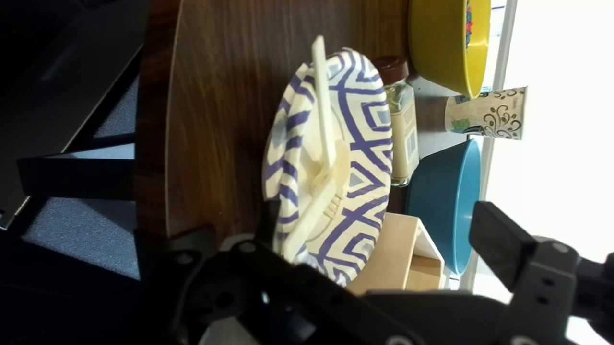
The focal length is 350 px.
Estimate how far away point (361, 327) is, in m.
0.073
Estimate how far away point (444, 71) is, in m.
0.378
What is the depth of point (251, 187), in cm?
20.3
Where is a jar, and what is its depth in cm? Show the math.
Location: (391, 65)
Edge pixels: (389, 56), (409, 180)
Apparent size = sqrt((409 - 389)**2 + (180 - 56)**2) = 126 px
Actual size ~ 10.5 cm
Depth = focal length * actual size / apparent size = 350 * 10.5 / 126 = 29.2 cm
